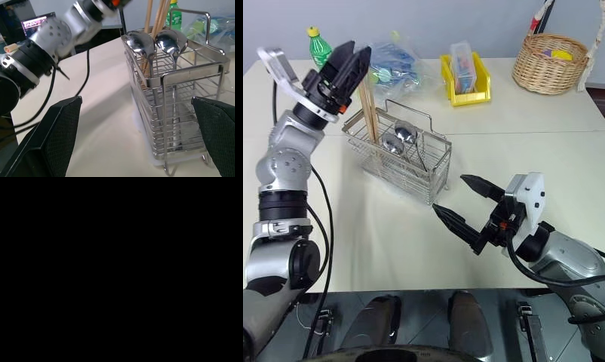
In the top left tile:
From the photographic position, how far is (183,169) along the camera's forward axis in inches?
8.40

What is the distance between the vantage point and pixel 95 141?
11.16 inches

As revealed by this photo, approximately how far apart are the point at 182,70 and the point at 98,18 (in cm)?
17.9

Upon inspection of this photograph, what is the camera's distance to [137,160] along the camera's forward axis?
23.5cm

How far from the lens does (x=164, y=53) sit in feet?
0.706

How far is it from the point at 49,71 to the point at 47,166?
22.6 cm

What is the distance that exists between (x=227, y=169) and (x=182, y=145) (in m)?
0.141

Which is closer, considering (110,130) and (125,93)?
(110,130)

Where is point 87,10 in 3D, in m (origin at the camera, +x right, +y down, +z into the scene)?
(-0.048, -0.124, 0.252)

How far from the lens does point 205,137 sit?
0.283 ft

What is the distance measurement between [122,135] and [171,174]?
103 millimetres

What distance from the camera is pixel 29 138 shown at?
58 mm

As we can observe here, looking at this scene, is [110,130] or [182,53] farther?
[110,130]

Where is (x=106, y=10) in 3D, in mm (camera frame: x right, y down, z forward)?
(-16, -122, 247)

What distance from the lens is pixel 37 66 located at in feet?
0.785

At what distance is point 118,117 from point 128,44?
168 mm

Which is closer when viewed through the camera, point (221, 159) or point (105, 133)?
point (221, 159)

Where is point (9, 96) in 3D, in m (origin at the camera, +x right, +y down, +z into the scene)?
(-0.148, 0.010, 0.209)

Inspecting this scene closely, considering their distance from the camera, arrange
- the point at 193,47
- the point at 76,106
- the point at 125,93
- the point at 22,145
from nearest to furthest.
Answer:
the point at 22,145, the point at 76,106, the point at 193,47, the point at 125,93

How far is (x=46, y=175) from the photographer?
0.061 meters

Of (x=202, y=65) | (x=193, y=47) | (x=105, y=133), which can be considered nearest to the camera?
(x=202, y=65)

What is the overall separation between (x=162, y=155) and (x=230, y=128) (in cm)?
15.5

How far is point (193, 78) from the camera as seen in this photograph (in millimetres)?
149
